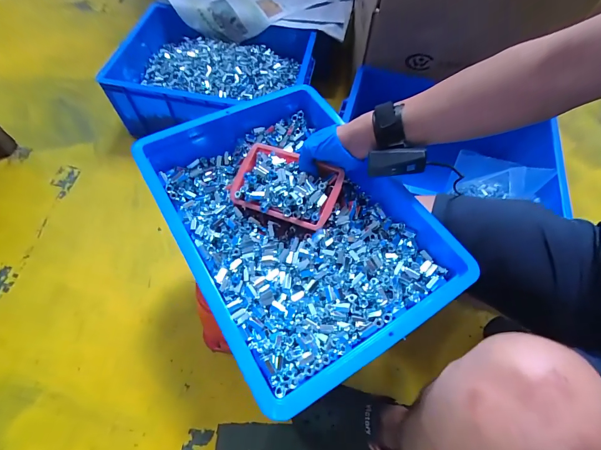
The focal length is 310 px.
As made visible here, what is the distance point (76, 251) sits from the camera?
691mm

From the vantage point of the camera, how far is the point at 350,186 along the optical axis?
506 mm

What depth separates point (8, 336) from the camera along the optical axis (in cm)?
60.0

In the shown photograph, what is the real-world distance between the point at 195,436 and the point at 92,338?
0.273 meters

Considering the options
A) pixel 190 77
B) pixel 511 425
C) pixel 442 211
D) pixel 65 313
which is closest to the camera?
pixel 511 425

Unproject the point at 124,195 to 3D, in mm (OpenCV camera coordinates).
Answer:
(-427, -72, 761)

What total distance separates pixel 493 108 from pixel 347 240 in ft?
0.757

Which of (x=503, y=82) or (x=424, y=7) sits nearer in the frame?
(x=503, y=82)

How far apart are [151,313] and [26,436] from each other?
261 millimetres

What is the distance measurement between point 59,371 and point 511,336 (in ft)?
2.357

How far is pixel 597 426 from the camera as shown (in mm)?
188

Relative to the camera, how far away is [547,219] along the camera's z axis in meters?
0.465

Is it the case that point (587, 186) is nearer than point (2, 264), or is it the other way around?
point (2, 264)

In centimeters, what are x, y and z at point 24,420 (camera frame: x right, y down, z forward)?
(-47.6, 33.7, 54.2)

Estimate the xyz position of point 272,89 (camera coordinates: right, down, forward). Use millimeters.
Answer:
(-74, -357, 828)

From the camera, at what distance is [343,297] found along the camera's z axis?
16.27 inches

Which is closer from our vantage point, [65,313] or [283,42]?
[65,313]

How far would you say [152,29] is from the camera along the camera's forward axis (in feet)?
2.957

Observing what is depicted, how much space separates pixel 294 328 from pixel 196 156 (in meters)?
0.306

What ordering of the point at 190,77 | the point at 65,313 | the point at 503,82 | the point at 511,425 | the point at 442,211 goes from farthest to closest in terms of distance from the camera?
the point at 190,77 > the point at 65,313 > the point at 442,211 > the point at 503,82 > the point at 511,425

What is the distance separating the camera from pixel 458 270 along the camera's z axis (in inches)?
15.86

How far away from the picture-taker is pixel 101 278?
669 millimetres

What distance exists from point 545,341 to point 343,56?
902mm
